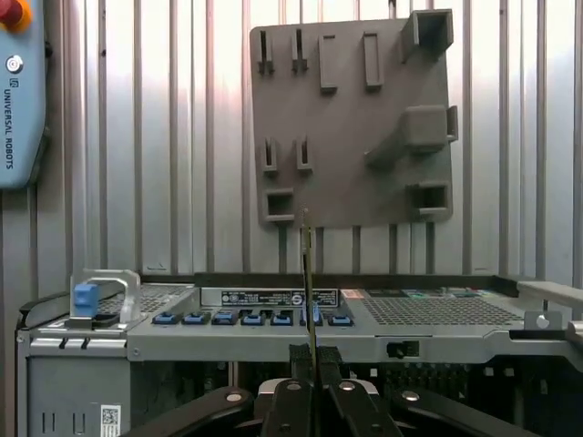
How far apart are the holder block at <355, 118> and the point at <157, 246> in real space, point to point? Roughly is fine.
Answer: roughly 25 cm
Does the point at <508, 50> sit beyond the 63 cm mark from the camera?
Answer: no
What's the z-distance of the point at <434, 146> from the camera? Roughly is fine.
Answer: roughly 25 cm
